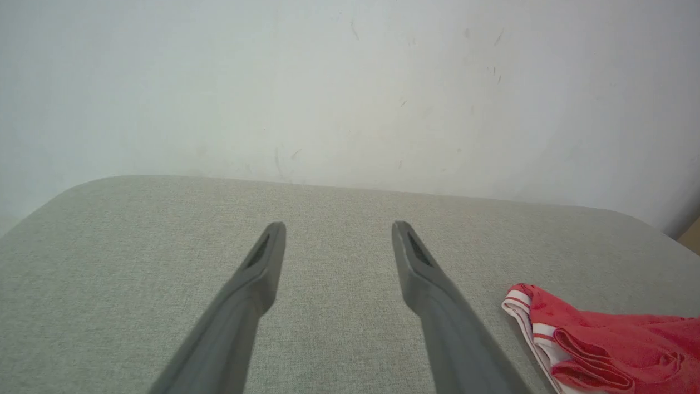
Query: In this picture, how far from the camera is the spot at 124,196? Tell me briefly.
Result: 14 inches, roughly.
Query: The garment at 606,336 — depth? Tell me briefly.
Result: It's roughly 9 inches from the lens.
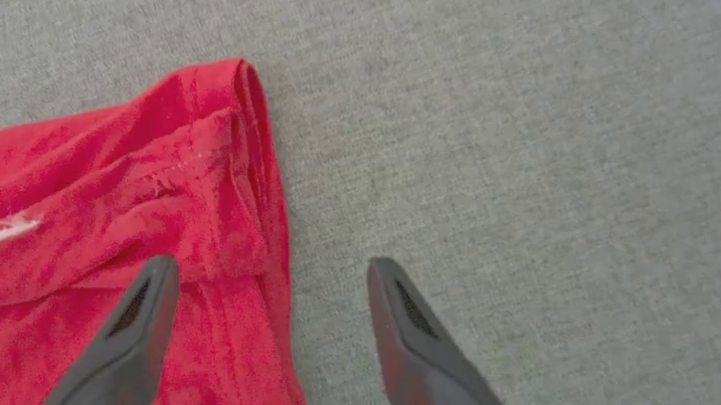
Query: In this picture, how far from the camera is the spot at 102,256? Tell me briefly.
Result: 5 inches, roughly.
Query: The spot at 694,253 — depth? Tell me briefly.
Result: It's roughly 6 inches from the lens.
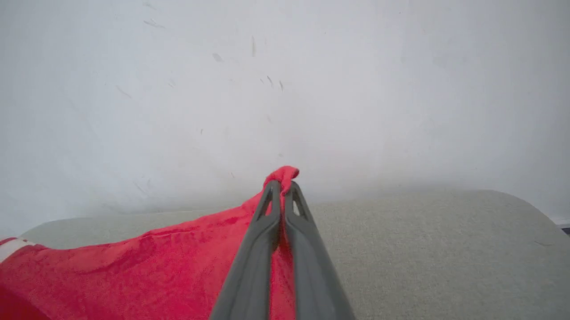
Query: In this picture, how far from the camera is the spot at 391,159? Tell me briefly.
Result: 19 inches, roughly.
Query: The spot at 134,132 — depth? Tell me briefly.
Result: It's roughly 18 inches from the lens.
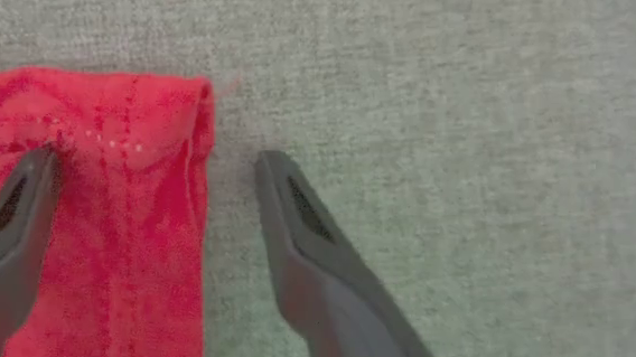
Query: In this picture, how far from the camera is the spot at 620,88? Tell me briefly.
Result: 5 inches, roughly.
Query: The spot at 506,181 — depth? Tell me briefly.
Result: It's roughly 5 inches from the lens.
